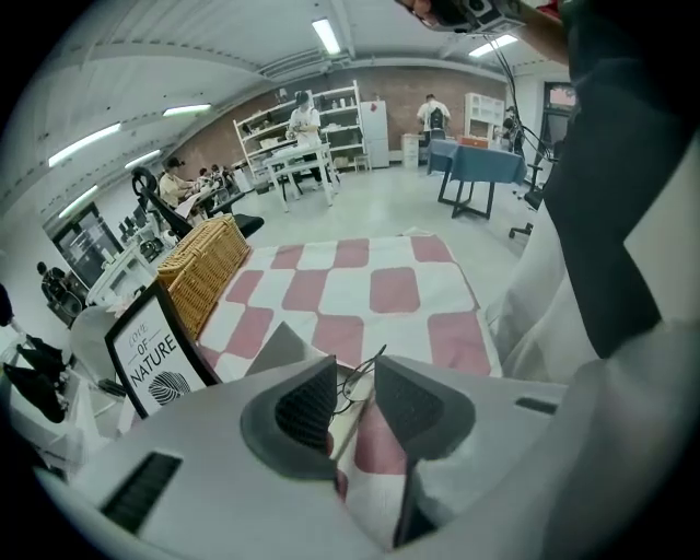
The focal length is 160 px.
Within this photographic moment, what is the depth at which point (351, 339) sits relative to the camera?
0.644ft

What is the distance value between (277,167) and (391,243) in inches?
149.50

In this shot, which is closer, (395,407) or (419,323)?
(395,407)

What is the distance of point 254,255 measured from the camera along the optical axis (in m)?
0.349

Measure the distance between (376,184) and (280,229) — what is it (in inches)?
67.73

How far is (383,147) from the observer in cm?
299.8

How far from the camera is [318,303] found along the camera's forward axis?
0.241 meters

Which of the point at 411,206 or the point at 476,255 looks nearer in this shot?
the point at 476,255

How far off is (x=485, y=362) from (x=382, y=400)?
0.470ft

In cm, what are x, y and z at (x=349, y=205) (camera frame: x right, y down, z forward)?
(-3.8, -94.7, 207.9)

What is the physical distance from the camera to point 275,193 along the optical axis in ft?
10.425

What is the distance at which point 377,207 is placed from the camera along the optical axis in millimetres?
1919

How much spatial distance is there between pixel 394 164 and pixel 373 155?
2.172 feet

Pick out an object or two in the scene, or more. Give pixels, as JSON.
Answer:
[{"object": "glasses", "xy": [348, 381]}, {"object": "case", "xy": [278, 345]}]

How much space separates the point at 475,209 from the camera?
150.8cm

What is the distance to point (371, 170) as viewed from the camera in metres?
3.242

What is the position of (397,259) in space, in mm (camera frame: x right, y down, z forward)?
(78, -29, 276)
